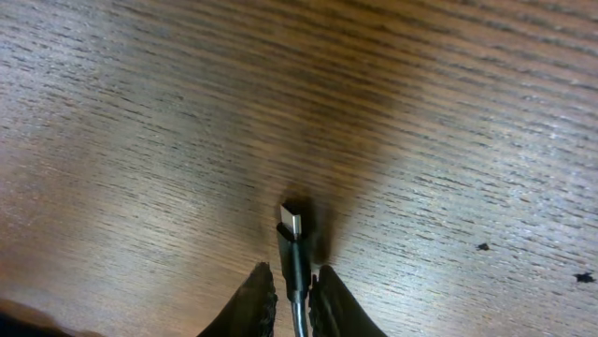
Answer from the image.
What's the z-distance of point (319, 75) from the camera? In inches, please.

2.5 in

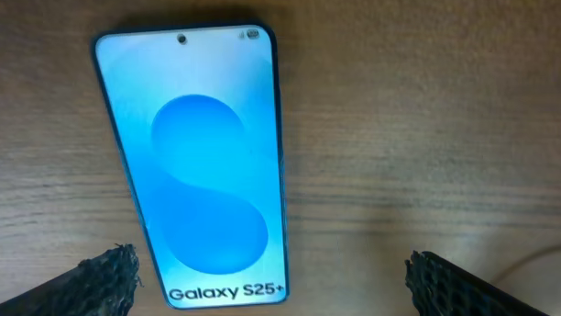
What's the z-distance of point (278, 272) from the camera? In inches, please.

6.7 in

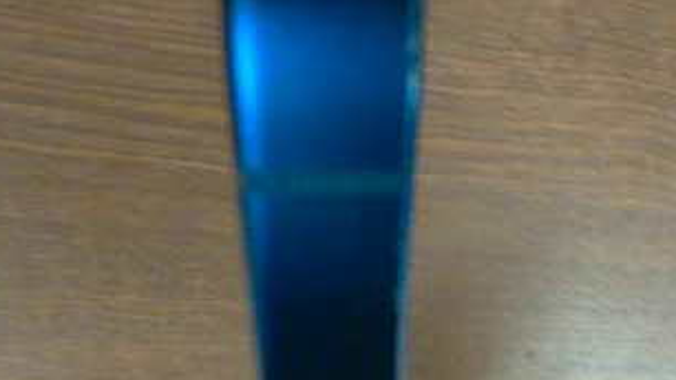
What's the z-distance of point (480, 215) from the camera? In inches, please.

12.1 in

